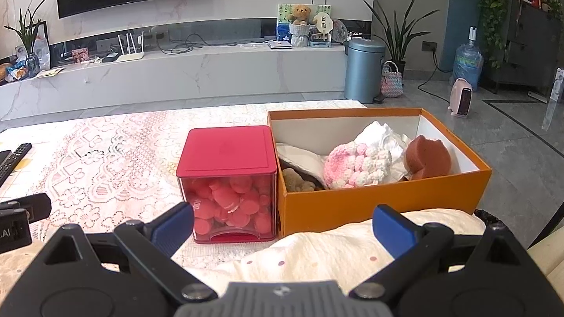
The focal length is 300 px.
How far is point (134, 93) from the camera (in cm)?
180.0
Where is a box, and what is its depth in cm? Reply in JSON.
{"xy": [226, 170], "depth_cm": 32.7}
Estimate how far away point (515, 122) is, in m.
1.723
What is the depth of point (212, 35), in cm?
198.9
